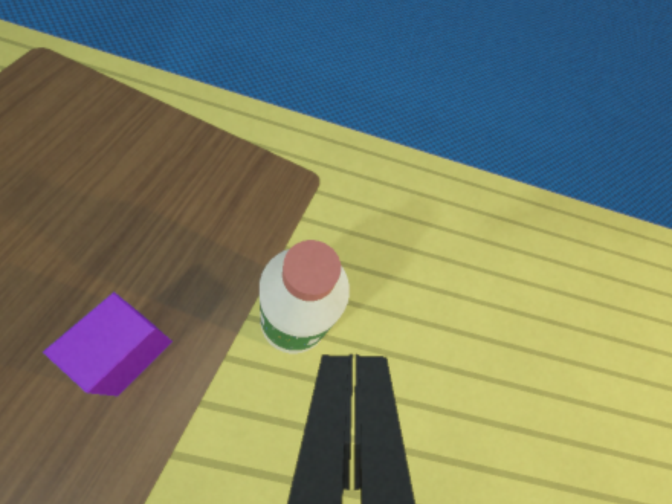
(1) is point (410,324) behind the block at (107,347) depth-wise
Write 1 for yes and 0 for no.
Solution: 1
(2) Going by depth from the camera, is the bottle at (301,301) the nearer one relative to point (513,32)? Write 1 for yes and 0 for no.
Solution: 1
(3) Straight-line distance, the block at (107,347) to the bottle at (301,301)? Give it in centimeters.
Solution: About 12.1 cm.
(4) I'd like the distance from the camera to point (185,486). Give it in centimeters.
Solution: About 23.7 cm.
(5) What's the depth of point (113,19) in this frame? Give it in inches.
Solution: About 59.0 in.
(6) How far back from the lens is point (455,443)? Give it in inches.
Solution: About 10.8 in.
